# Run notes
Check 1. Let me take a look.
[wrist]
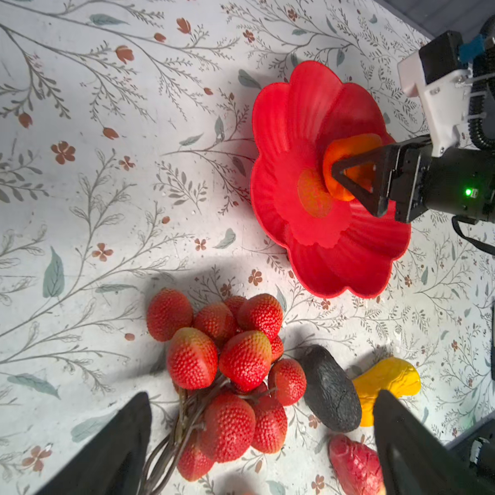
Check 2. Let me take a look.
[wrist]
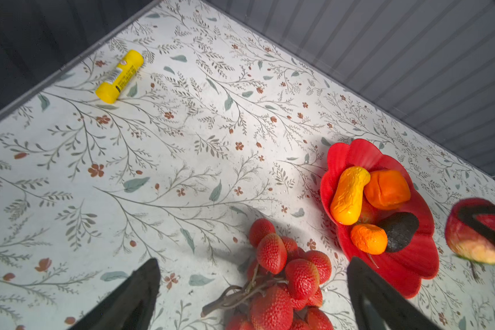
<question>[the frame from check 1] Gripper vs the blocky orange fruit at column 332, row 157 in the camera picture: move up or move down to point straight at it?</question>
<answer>That's a move up.</answer>
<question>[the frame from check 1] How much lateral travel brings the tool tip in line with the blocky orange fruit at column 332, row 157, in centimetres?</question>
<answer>That's 8.8 cm to the right.</answer>
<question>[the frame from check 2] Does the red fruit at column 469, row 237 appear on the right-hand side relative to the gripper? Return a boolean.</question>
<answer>True</answer>
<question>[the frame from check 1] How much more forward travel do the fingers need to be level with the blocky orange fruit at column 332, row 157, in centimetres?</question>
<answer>The blocky orange fruit at column 332, row 157: 27.6 cm.</answer>
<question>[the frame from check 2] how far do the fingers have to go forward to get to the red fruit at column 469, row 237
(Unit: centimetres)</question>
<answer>Estimated 10.2 cm.</answer>
